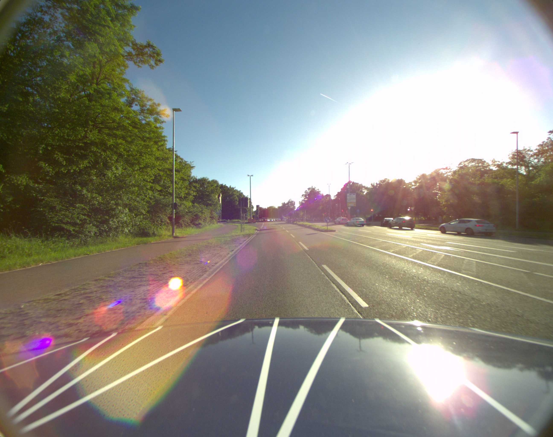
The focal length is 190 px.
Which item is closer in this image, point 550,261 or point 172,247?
point 550,261

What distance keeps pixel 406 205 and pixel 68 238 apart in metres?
89.0

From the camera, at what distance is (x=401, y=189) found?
244 ft

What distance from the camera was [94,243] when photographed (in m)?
9.80

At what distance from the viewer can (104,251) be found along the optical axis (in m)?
8.84

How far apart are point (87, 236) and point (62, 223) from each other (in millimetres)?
1012

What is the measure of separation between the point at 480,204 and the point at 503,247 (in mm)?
30239

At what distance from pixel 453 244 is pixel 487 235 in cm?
1050

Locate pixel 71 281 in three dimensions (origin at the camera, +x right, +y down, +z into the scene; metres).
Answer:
(-5.70, 1.68, 5.38)

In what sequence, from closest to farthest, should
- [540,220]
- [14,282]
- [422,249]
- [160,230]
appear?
[14,282], [422,249], [160,230], [540,220]

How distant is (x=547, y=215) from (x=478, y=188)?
13407 mm

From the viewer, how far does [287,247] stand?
10.7m

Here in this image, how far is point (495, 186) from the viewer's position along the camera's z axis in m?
26.3

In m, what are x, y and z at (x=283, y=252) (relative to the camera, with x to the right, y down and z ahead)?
(0.28, 1.52, 9.43)

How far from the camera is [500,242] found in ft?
38.0

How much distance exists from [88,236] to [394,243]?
632 inches

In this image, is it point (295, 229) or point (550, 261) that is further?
point (295, 229)

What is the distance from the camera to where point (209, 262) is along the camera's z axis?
25.6 ft

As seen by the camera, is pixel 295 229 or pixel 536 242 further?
pixel 295 229

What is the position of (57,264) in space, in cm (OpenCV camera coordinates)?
(-771, 152, 681)

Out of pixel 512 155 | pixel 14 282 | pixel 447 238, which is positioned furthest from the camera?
pixel 512 155

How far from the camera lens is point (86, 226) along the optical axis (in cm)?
965

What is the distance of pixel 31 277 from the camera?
5.55 m
